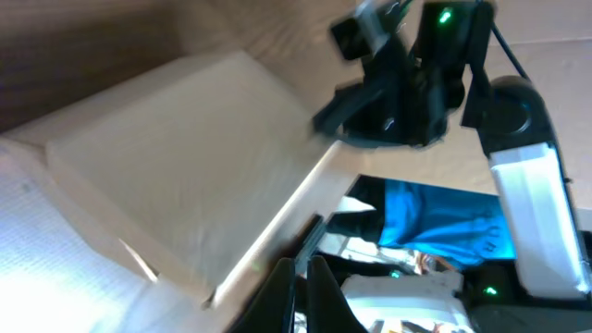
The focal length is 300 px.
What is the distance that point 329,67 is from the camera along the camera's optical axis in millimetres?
707

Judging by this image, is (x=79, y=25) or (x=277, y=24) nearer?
(x=79, y=25)

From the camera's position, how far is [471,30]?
27.8 cm

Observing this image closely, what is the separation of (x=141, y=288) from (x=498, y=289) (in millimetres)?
432

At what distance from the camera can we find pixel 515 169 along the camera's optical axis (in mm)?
303

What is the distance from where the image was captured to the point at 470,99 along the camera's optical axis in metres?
0.289

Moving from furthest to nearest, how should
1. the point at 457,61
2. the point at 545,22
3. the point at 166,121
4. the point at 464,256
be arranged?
the point at 464,256
the point at 545,22
the point at 457,61
the point at 166,121

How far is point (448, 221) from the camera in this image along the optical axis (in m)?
1.332

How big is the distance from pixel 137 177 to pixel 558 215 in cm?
39.3

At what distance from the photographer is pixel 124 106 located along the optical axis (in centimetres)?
22.3

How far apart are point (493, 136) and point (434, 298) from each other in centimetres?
25.2

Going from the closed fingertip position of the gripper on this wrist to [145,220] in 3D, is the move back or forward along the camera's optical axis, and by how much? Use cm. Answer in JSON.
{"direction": "forward", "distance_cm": 9.1}

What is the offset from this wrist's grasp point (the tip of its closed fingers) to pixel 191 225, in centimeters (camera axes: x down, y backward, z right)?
(0.4, -9.9, -6.9)

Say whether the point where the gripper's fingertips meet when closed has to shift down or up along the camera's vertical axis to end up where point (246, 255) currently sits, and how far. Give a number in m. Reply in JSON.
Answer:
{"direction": "down", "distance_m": 0.025}

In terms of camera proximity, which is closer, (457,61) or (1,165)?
(1,165)

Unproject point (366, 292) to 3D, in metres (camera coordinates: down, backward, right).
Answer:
(0.206, -0.491, 0.112)

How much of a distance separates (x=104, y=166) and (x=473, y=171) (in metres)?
0.900

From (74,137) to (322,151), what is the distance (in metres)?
0.183

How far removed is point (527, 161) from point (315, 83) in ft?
1.470

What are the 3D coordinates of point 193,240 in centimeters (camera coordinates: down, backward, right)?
(4.7, -18.9, -6.6)

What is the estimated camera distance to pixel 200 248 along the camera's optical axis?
0.189 m

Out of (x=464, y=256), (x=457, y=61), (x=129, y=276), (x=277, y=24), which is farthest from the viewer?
(x=464, y=256)

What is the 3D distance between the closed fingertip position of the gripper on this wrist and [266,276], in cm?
53.2

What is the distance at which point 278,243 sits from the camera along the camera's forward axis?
2.013 ft

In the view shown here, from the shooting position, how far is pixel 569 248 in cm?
31.4

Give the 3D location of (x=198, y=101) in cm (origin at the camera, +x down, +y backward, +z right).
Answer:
(-5.5, -25.1, -8.4)

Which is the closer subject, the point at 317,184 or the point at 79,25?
the point at 79,25
